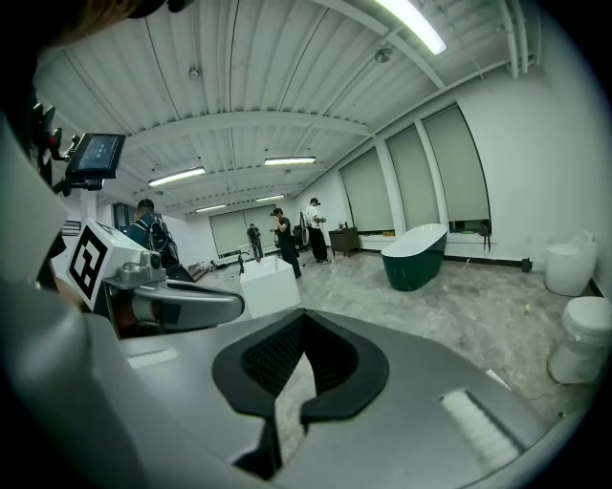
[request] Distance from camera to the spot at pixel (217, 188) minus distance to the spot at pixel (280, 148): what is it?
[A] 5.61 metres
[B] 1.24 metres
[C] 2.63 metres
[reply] B
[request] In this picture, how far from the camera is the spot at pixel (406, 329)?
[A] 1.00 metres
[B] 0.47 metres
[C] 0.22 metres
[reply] A
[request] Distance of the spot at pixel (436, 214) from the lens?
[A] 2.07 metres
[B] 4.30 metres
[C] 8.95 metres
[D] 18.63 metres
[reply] A
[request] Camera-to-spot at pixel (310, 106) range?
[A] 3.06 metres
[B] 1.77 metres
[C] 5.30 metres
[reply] B
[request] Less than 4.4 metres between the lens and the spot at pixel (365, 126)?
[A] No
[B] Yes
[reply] B
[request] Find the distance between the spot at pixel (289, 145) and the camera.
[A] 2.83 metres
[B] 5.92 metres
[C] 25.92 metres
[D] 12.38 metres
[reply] A
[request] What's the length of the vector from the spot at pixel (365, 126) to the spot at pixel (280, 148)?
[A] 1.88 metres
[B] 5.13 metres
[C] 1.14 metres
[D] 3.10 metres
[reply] A
